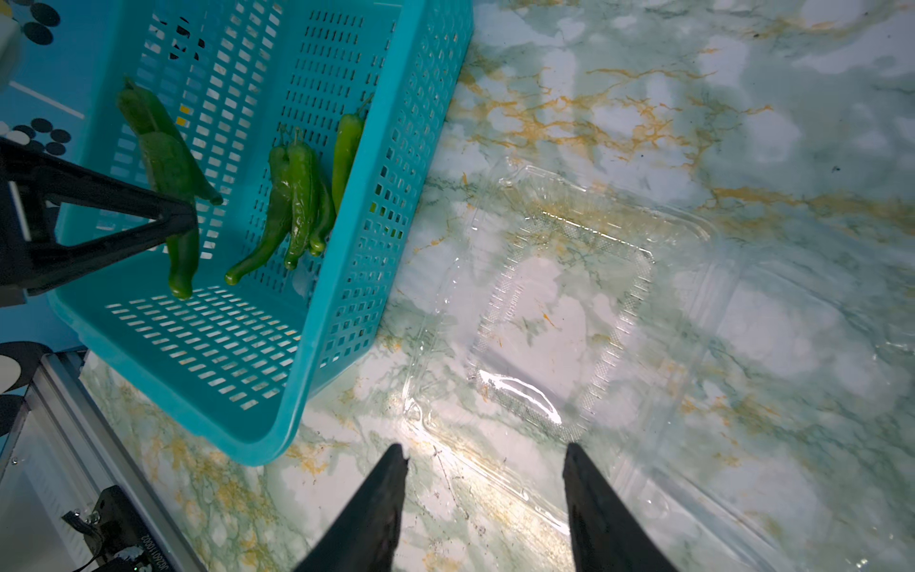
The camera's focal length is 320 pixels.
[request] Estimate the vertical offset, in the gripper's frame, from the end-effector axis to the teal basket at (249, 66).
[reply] up: 12.4 centimetres
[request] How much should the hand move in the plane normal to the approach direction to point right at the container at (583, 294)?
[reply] right: 7.6 centimetres, down: 2.1 centimetres
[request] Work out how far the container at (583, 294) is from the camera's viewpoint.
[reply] 22.6 centimetres
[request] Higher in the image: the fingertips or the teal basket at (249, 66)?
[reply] the teal basket at (249, 66)
